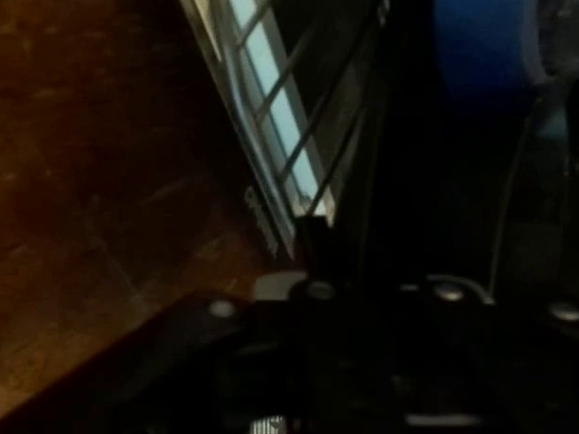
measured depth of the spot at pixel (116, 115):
21.1 cm.
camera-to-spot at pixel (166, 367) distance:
10.3 cm.
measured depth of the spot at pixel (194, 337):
11.1 cm.
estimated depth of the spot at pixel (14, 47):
17.3 cm.
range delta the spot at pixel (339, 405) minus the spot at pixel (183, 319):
-2.4 cm.
